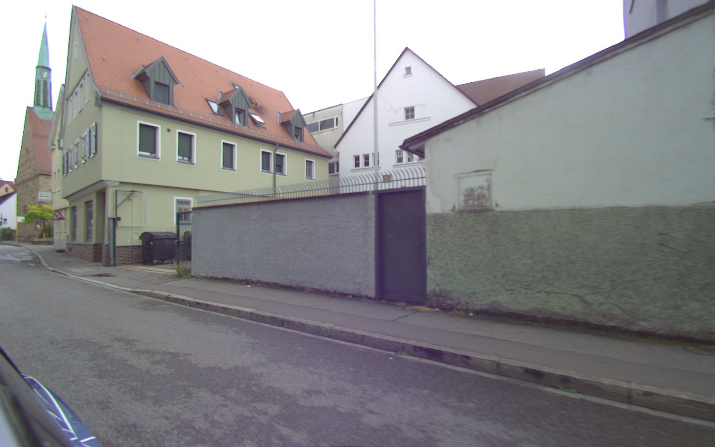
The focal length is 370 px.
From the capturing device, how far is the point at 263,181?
2257cm

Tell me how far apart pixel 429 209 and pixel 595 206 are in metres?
2.46

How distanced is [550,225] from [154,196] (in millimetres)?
17247

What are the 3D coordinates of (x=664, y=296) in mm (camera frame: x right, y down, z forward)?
(3826, 879, 4542)

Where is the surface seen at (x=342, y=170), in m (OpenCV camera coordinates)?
(-0.74, -4.10, 29.96)

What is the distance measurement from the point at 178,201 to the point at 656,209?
61.2 ft

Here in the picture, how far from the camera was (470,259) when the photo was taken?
6.06m

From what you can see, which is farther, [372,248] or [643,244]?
[372,248]

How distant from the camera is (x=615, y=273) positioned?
4.86 meters

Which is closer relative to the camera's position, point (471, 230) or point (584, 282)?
point (584, 282)

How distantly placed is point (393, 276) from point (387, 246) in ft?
1.87

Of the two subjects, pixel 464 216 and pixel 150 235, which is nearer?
pixel 464 216

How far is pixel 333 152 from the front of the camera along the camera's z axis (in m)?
31.3

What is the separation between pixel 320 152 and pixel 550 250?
2268cm

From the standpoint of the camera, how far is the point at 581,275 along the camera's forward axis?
509 cm

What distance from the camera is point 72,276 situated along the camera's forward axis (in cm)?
1348

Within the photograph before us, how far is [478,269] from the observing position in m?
6.00

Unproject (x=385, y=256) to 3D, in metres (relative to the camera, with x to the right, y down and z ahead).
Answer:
(0.67, 0.65, 7.32)

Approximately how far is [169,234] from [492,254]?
51.0ft

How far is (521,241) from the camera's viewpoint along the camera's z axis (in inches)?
221

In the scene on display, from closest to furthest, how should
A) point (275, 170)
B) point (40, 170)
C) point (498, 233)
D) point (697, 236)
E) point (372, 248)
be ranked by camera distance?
point (697, 236)
point (498, 233)
point (372, 248)
point (275, 170)
point (40, 170)

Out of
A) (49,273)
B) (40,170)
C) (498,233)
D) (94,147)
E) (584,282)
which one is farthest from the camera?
(40,170)

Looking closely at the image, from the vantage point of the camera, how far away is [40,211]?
4504 centimetres
